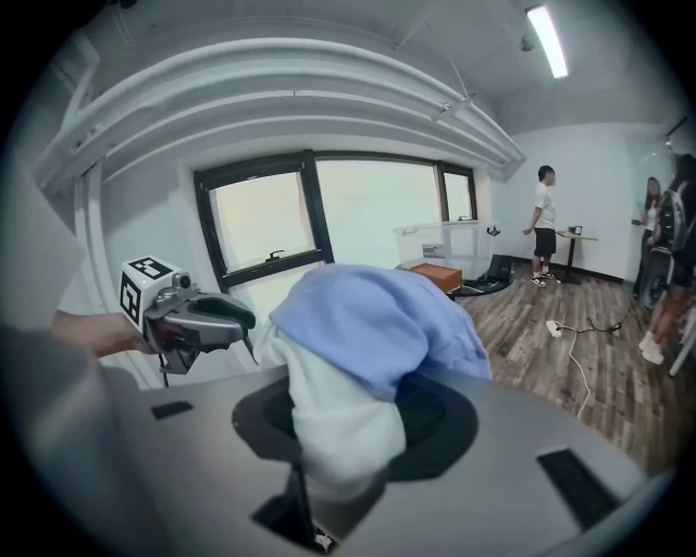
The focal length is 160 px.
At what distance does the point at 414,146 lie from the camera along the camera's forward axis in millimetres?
1303

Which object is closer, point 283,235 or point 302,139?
point 302,139

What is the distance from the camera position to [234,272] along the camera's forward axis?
114.7 centimetres

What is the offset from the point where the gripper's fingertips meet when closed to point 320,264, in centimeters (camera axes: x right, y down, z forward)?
(-26.9, -16.8, 133.4)

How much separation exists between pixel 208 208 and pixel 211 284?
0.591m

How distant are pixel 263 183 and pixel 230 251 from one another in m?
0.617

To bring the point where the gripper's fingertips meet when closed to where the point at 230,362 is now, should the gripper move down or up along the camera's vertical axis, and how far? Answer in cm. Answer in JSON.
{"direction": "down", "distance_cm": 60.5}

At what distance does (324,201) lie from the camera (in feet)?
4.492

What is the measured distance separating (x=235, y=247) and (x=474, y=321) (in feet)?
7.716

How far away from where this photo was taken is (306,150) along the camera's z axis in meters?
1.133

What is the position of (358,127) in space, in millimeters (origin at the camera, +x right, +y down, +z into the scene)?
(55, -1180, 1025)

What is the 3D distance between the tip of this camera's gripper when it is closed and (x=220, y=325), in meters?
0.146

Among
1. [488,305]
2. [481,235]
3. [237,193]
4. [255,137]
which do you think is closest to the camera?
[481,235]

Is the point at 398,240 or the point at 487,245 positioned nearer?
the point at 487,245

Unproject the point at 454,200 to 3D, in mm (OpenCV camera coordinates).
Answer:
(1508, -1133, 2054)

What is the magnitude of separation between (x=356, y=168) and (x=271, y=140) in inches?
32.46

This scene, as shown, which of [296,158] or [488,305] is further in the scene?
[488,305]

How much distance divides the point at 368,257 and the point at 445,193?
1.412m

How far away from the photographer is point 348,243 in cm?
153.6

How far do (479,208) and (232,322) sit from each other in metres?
3.251

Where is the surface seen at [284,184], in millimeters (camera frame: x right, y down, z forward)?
(-554, -774, 1198)

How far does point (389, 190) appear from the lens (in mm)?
1613

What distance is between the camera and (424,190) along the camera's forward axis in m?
1.814

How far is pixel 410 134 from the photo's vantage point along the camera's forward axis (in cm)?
122.0

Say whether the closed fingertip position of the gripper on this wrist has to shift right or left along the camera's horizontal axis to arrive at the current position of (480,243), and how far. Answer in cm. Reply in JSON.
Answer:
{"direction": "right", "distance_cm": 63.9}

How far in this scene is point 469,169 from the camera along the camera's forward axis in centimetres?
201.7

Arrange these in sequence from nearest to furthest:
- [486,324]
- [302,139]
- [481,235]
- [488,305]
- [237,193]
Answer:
[481,235] < [302,139] < [237,193] < [486,324] < [488,305]
